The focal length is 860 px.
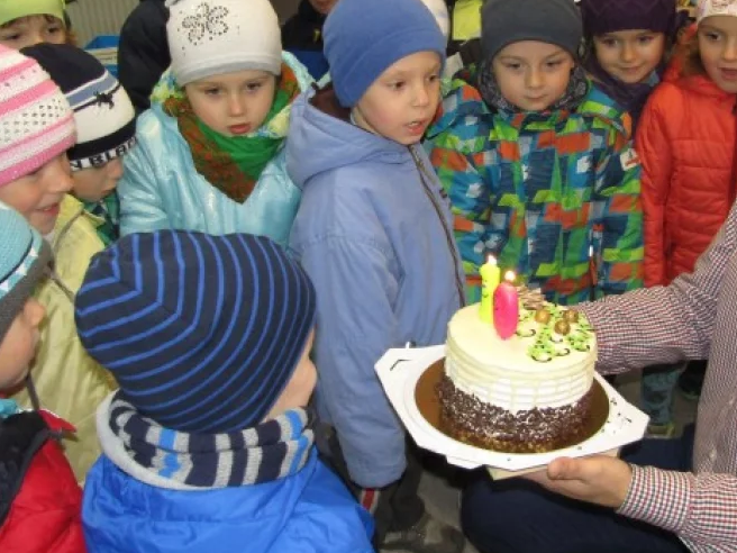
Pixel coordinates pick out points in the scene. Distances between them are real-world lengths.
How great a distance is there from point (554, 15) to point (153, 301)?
57.0 inches

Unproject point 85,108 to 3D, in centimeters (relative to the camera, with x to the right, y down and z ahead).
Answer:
(-71, -42, 220)

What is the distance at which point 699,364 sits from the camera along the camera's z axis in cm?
294

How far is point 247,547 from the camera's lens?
4.15 feet

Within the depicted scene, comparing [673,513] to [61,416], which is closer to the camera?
[673,513]

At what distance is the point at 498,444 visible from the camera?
1494 mm

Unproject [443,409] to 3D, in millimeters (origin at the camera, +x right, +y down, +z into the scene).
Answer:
(138, 243, 1587)

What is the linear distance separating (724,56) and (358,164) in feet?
3.79

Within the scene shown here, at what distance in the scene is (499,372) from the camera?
4.76 ft

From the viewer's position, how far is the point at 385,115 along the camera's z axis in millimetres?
1959

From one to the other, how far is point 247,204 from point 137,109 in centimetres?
111

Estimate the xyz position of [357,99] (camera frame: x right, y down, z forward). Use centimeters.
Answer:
(-2, -41, 198)

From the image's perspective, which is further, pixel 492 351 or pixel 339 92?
pixel 339 92

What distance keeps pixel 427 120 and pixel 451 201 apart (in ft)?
1.40

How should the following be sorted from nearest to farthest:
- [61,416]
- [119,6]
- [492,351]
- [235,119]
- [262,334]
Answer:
[262,334] → [492,351] → [61,416] → [235,119] → [119,6]

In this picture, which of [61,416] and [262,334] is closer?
[262,334]

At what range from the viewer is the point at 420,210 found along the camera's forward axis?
2.08 meters

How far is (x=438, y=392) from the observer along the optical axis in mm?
1641

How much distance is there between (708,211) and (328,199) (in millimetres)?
1239

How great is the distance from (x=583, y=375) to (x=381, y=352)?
0.60 meters

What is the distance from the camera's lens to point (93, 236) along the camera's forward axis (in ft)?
6.84

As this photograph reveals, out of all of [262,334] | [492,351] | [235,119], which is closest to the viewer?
[262,334]

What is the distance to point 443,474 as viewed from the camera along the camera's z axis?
107 inches
